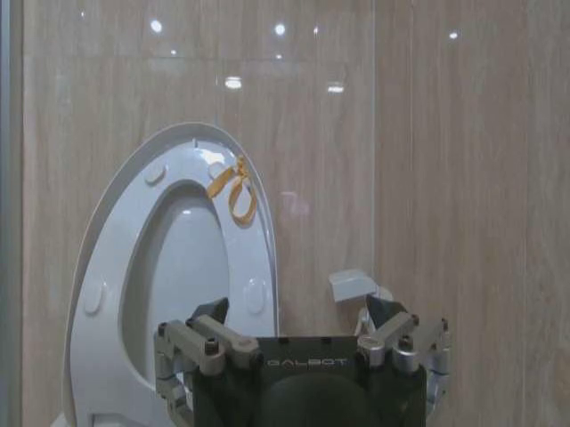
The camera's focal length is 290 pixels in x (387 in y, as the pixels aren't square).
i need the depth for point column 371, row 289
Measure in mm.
Roughly 720 mm.

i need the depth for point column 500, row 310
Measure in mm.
Roughly 361 mm.

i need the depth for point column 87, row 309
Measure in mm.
Roughly 508 mm.

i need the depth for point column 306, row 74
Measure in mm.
Roughly 854 mm.

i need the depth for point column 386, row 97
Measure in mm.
Roughly 771 mm.

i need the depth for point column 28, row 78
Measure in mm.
Roughly 843 mm.

